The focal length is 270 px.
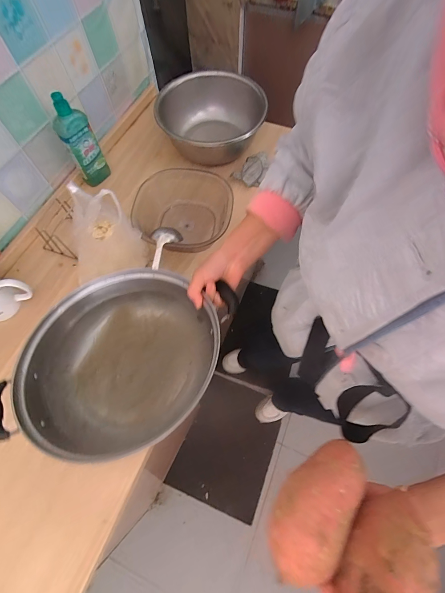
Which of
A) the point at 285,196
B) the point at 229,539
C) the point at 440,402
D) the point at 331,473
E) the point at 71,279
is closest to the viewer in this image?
the point at 440,402

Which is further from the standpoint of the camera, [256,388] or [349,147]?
[256,388]

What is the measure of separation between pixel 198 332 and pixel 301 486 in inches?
9.27

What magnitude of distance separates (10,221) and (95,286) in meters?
0.338

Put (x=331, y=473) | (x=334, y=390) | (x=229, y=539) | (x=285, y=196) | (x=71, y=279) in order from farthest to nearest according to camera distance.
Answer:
(x=229, y=539)
(x=71, y=279)
(x=334, y=390)
(x=285, y=196)
(x=331, y=473)

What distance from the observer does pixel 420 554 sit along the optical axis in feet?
0.739

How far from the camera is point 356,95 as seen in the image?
199 millimetres

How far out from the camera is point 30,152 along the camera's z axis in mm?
578

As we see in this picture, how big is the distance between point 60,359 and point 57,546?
0.978 ft

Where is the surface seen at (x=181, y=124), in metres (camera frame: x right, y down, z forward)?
(-0.114, -0.483, 0.769)

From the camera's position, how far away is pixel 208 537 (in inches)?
38.96

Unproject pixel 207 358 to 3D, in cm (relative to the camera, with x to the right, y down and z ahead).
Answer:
(-2.3, 9.4, 41.6)

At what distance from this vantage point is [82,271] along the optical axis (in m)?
0.566

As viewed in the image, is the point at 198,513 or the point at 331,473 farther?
the point at 198,513

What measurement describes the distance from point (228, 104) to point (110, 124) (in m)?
0.335

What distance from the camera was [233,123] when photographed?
31.94 inches

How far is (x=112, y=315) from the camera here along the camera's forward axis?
1.487ft

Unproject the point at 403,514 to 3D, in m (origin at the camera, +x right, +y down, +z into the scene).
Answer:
(0.166, 0.200, 0.250)

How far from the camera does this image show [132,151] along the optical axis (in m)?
0.765

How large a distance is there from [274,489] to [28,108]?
132.0 centimetres

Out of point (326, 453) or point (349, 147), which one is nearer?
point (349, 147)

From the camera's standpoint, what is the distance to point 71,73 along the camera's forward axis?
1.986 feet

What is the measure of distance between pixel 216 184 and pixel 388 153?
21.87 inches
